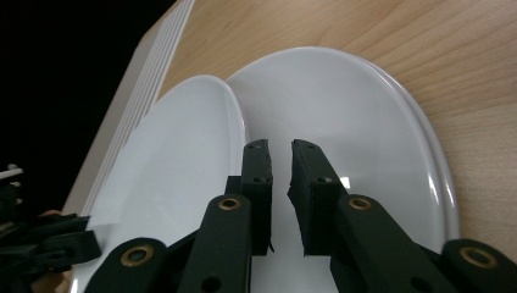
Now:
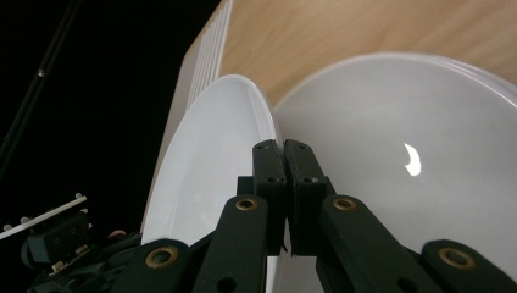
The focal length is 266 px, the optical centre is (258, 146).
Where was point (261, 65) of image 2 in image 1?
[213, 54]
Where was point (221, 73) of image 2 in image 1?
[174, 59]
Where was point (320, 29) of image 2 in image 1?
[270, 26]
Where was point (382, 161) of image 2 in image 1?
hidden
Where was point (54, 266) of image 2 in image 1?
out of view
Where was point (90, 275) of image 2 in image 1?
moved
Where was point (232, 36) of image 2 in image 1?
[191, 23]
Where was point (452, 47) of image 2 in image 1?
[370, 52]
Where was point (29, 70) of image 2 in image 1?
out of view
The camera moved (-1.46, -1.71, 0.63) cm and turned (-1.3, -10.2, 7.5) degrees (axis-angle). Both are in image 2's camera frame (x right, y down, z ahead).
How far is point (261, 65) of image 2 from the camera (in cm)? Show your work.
Match in image 1: (213, 54)
Lens distortion: small
Corrected for the turn = (213, 54) rotated by (1.3, 10.2, -7.5) degrees = (249, 52)
Disparity in y = 52 - 65 = -13 px
Pixels from centre = 52 - 146 = -94 px
Depth = (focal length * move down - pixels from centre * move ahead) / disparity = (266 * (-1.71) - (-94) * 0.63) / (-13) = (-454.86 - (-59.22)) / (-13) = -395.64 / (-13) = 30.4 cm
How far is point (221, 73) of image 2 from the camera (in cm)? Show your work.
Match in image 1: (174, 59)
Lens distortion: small
Corrected for the turn = (174, 59) rotated by (1.3, 10.2, -7.5) degrees = (213, 64)
Disparity in y = 64 - 73 = -9 px, too small to triangulate
Depth: about 42.0 cm
